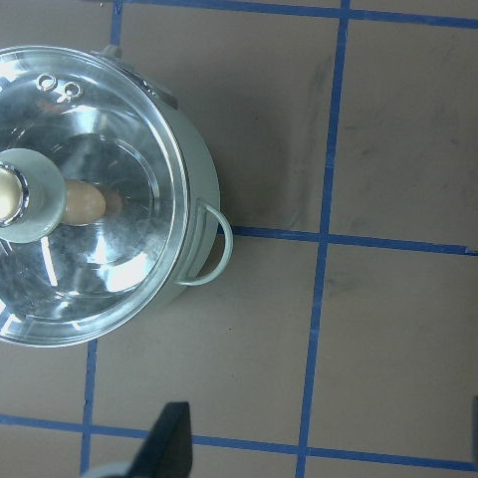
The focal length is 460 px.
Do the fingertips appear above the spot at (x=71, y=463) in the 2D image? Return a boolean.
True

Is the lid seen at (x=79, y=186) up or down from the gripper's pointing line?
Up

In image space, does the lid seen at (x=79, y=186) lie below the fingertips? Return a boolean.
False

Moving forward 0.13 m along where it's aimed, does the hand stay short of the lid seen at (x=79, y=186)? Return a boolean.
True

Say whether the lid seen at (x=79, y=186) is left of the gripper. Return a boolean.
True

